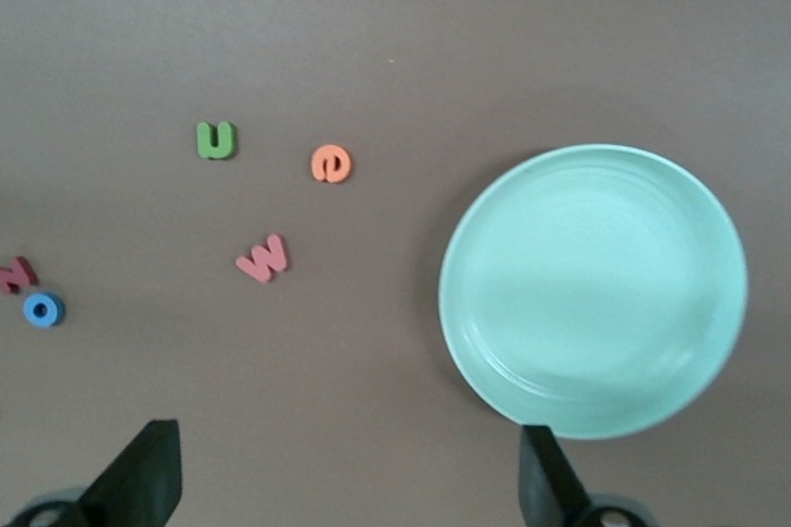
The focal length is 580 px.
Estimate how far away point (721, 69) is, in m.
0.377
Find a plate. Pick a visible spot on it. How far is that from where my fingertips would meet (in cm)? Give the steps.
Where the fingertips would meet: pixel (355, 437), depth ≈ 16.4 cm
Plate: pixel (593, 280), depth ≈ 39.7 cm
Ahead = object depth - fingertip depth = 39.7 - 16.4 = 23.3 cm
Right of the fingertips ≈ 14.8 cm
Down from the fingertips ≈ -2.3 cm
Straight-line distance = √(ahead² + right² + down²) = √(23.3² + 14.8² + (-2.3)²) = 27.7 cm
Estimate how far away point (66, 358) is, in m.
0.428
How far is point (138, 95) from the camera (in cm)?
39.7
